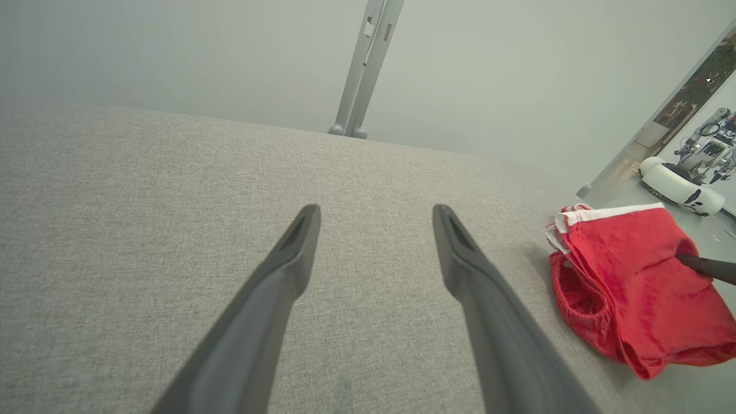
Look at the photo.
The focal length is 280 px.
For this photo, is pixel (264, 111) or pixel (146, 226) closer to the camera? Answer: pixel (146, 226)
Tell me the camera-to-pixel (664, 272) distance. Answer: 261mm
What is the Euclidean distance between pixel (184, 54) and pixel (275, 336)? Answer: 666mm
